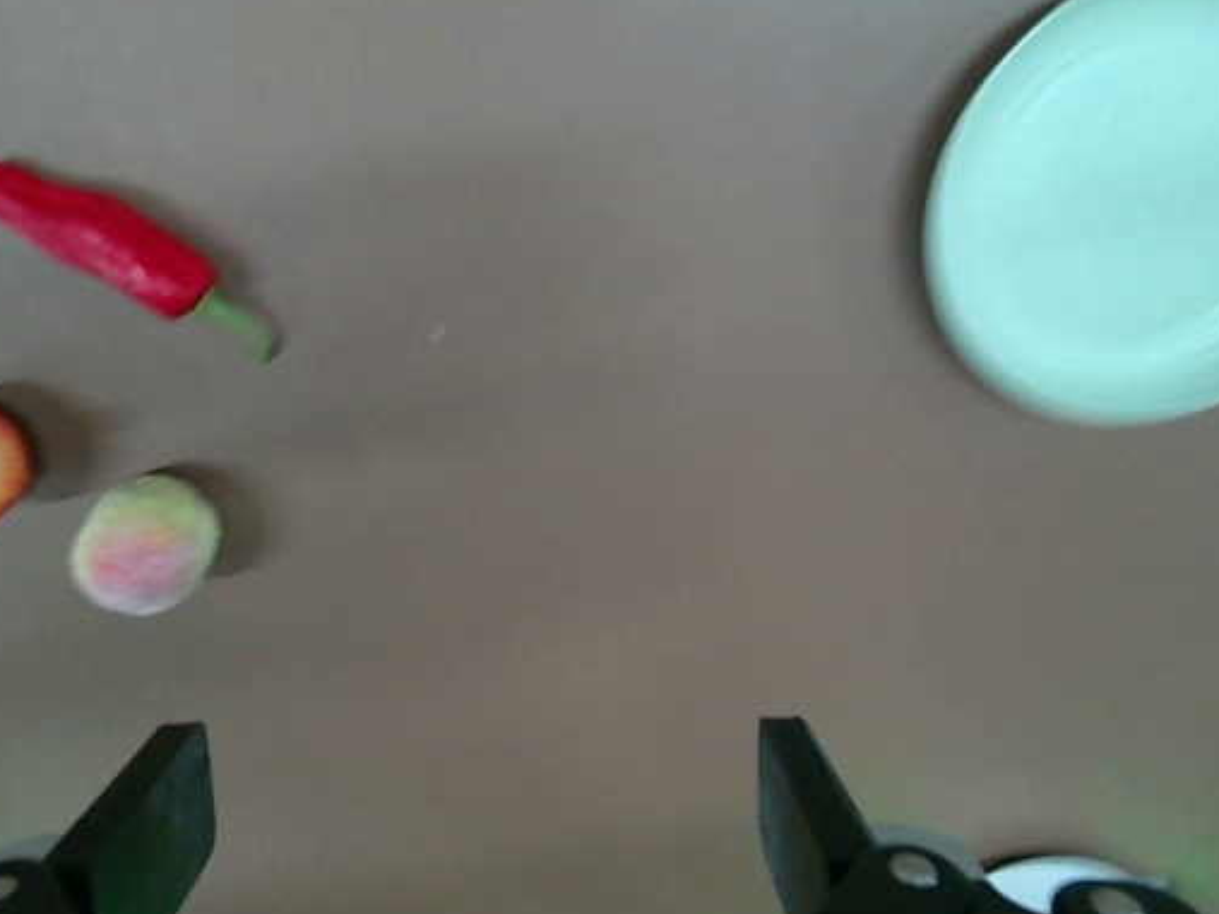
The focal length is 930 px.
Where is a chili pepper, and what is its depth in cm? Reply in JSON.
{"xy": [94, 234], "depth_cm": 46.7}
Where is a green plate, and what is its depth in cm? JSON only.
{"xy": [1121, 205], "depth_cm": 46.5}
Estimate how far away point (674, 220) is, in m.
0.49
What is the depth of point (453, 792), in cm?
63.0
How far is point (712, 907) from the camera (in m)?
0.66
